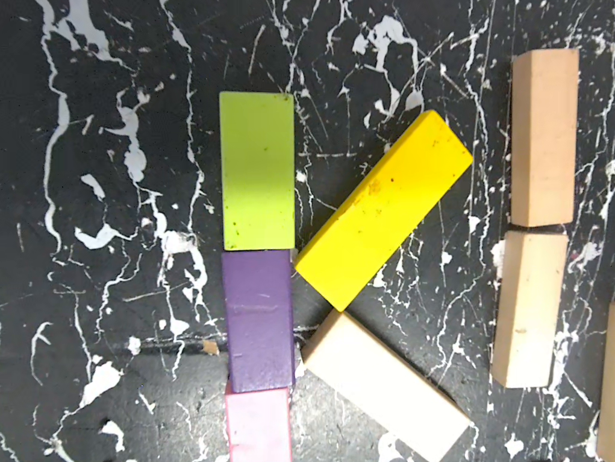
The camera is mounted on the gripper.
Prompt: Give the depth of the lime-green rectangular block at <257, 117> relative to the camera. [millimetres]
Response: 165 mm

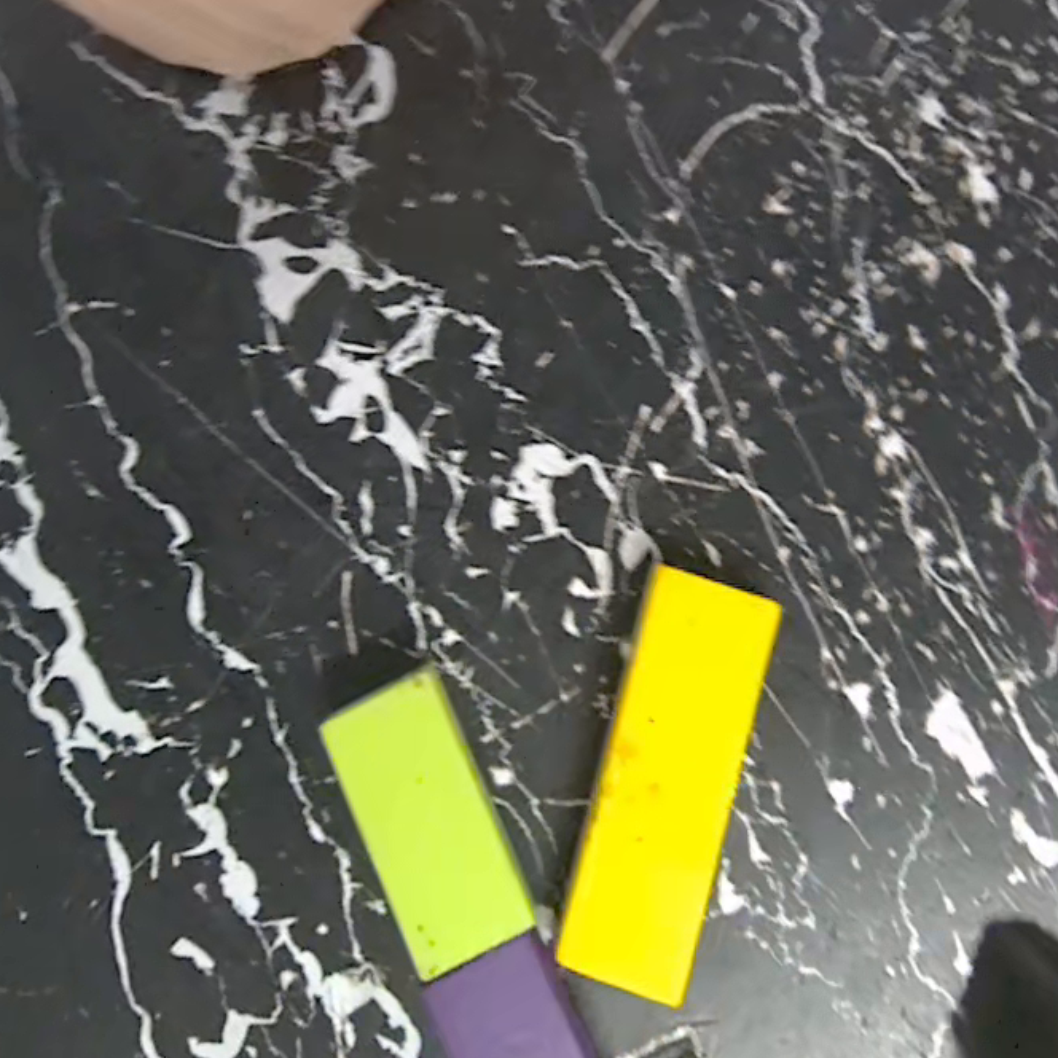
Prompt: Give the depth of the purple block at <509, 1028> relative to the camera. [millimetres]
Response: 247 mm

